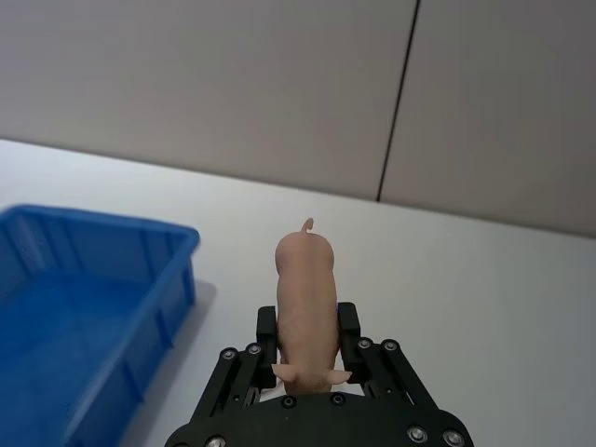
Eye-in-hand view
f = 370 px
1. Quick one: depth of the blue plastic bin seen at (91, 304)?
About 322 millimeters.
